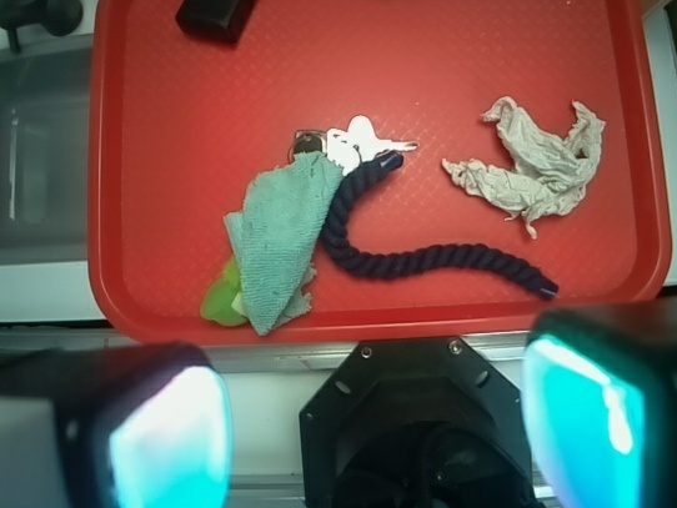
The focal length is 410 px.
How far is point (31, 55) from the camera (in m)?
0.301
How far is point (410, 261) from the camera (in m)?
0.278
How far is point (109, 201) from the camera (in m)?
0.280
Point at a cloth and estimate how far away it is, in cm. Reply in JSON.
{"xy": [551, 175], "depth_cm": 28.2}
